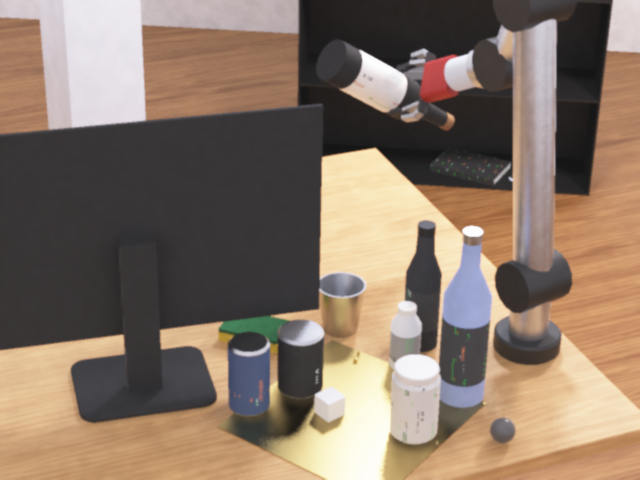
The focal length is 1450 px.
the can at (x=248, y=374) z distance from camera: 2.24 metres
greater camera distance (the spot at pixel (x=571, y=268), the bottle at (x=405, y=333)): the spot at pixel (x=571, y=268)
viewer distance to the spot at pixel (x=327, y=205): 2.91 metres
